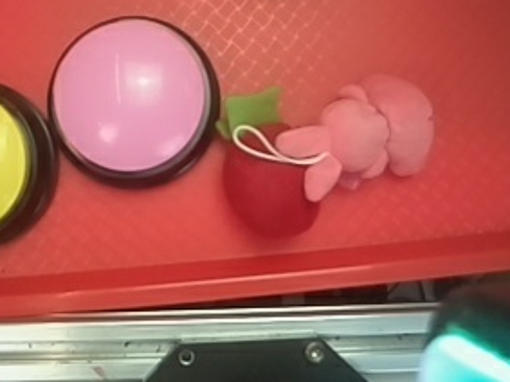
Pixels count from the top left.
[request] Not the length, the width: how wide is the pink button at 130,96?
Options: 17.4 cm | 8.1 cm
[reply] 8.1 cm
